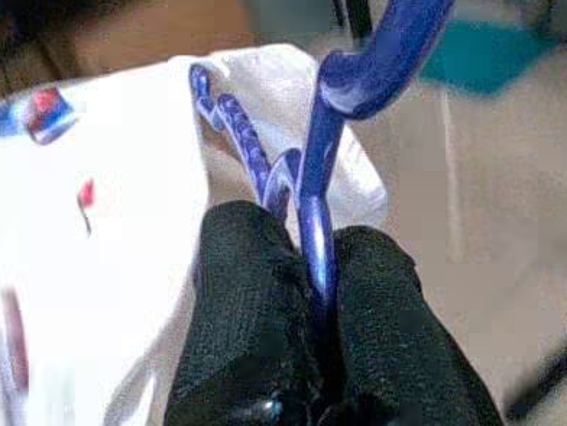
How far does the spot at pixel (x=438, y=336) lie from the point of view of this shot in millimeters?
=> 70 mm.
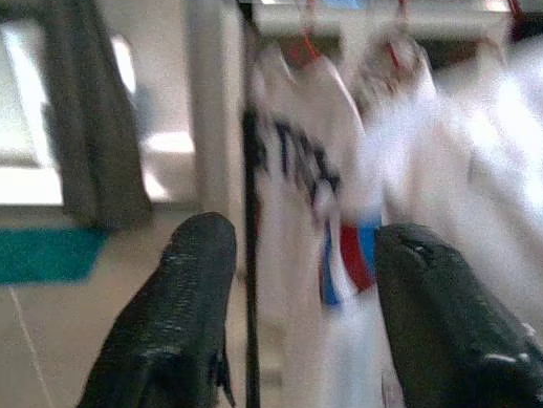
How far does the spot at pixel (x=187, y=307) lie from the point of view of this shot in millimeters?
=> 66 mm.
